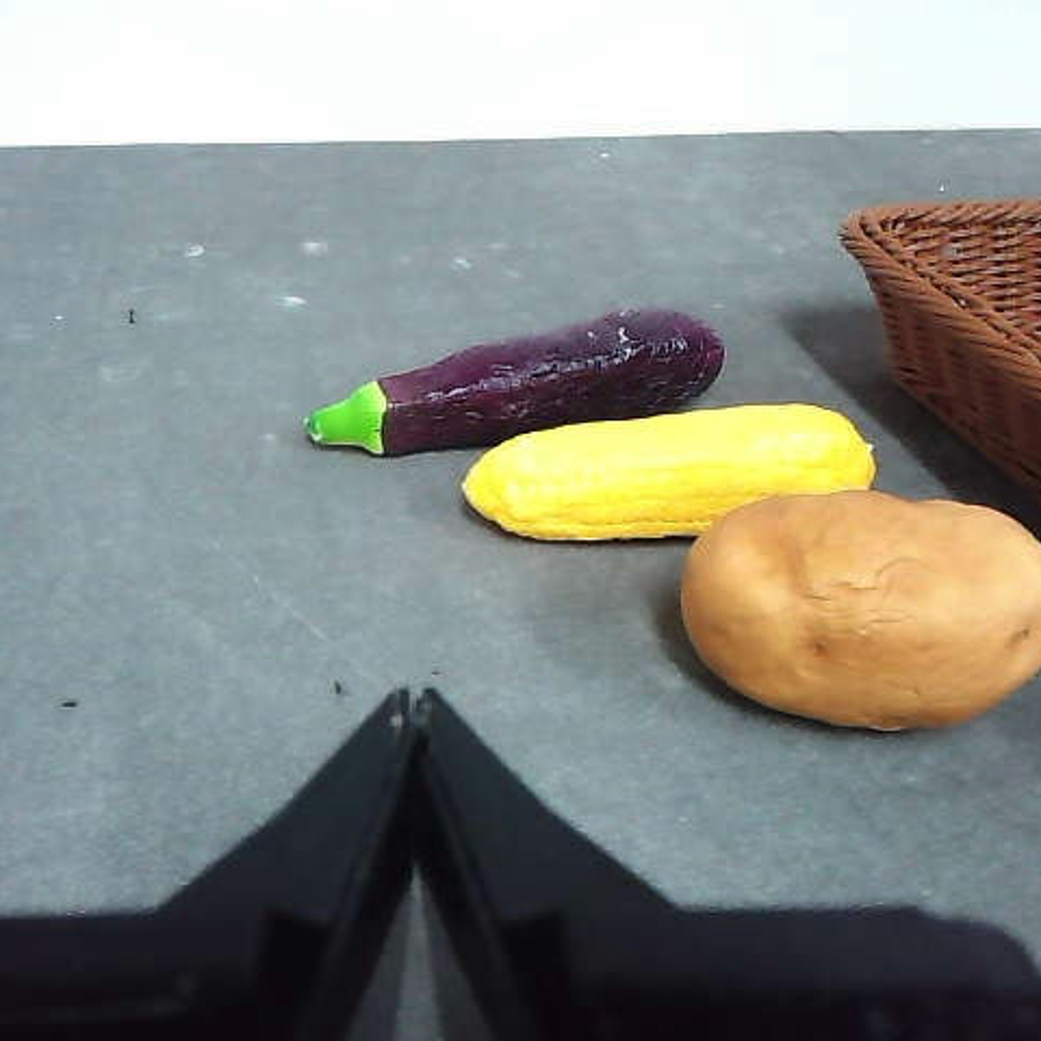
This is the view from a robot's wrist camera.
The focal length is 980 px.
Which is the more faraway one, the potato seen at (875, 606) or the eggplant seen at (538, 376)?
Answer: eggplant
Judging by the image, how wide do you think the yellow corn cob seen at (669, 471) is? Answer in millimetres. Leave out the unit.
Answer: 42
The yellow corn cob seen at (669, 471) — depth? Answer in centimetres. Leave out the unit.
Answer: 31.8
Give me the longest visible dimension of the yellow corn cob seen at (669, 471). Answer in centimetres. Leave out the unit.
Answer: 13.5
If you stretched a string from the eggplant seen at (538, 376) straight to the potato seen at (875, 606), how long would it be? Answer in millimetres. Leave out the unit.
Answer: 167
